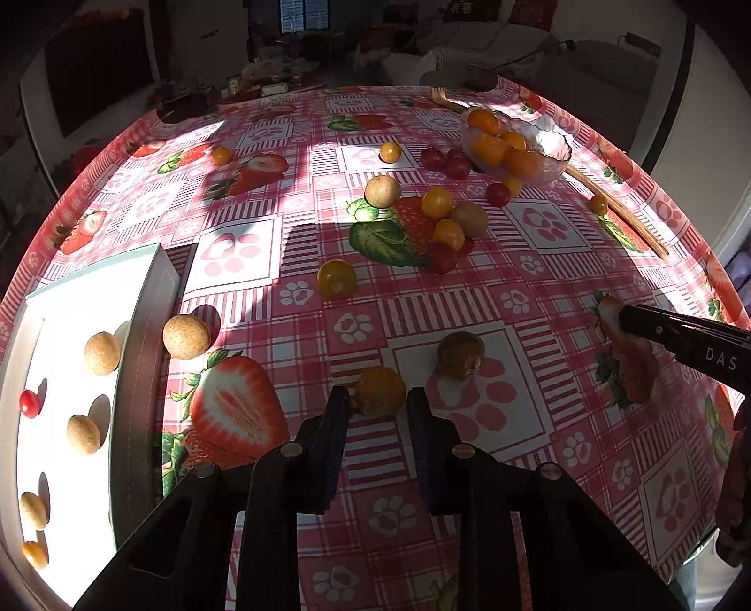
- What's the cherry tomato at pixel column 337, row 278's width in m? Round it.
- Looks like 0.02 m.
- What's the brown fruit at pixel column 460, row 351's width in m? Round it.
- Somewhere near 0.02 m.
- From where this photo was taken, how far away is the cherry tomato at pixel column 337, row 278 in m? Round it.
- Roughly 0.15 m.
